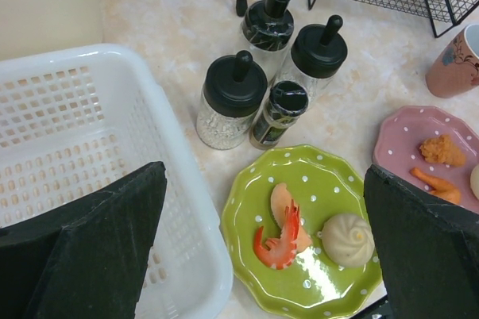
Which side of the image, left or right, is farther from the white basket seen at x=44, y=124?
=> right
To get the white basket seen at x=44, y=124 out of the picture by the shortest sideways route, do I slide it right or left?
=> left
